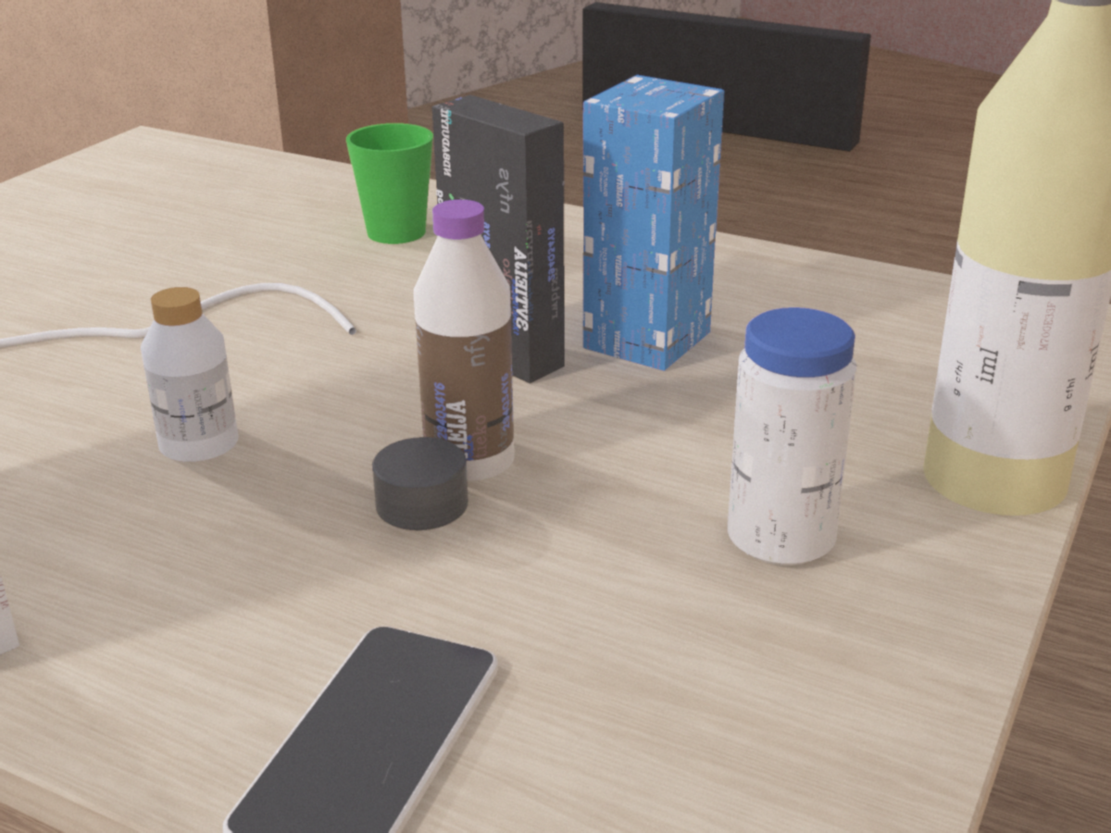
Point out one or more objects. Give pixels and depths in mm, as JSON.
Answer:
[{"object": "cup", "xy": [393, 180], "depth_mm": 1146}, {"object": "jar", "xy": [791, 434], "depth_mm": 724}]

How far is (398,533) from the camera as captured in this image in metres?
0.805

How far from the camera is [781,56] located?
11.650 feet

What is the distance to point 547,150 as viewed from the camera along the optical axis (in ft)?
2.920

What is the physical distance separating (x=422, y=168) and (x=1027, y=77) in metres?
0.573

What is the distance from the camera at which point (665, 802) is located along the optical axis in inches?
24.37

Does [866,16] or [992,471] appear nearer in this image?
[992,471]

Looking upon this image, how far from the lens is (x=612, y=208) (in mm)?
940

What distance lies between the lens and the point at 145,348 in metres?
0.849

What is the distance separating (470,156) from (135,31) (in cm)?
100.1

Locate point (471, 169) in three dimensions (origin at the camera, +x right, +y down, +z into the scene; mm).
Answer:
(-57, -168, 919)

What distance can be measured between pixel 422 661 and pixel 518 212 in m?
0.337

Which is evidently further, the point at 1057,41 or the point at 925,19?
the point at 925,19

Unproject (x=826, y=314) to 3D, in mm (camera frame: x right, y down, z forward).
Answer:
(149, -56, 743)

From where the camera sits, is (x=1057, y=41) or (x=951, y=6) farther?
(x=951, y=6)

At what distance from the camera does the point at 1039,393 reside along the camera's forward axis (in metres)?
0.774

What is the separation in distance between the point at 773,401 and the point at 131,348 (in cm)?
52.7

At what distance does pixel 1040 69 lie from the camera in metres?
0.708
